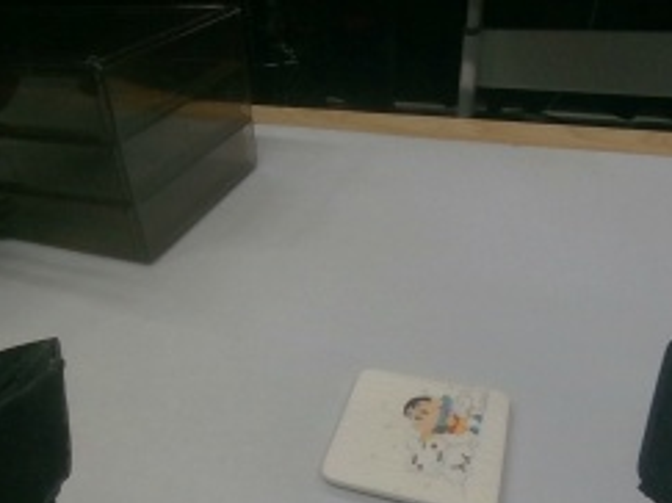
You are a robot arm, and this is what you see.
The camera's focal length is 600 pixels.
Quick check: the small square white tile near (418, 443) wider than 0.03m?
Yes.

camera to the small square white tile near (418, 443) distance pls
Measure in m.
0.211m.

